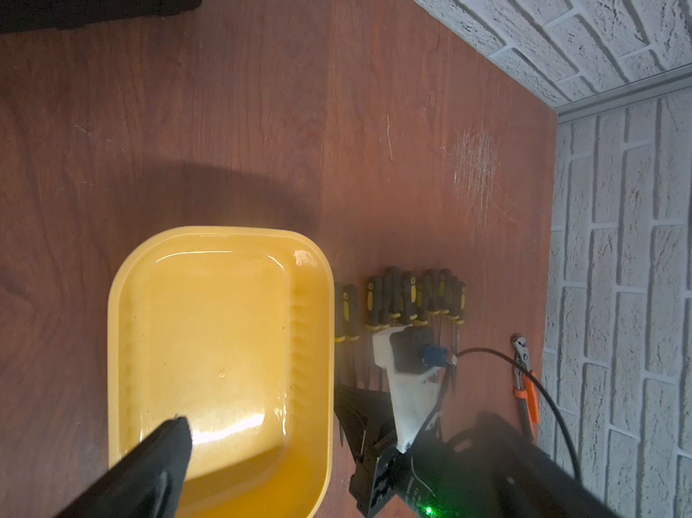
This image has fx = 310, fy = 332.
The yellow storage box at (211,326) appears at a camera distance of 27.7 cm.
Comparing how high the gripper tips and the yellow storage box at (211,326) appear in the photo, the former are lower.
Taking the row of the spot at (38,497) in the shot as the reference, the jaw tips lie above it.
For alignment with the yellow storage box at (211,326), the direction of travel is left.
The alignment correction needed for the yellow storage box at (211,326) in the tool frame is 11.2 cm left and 9.3 cm down.
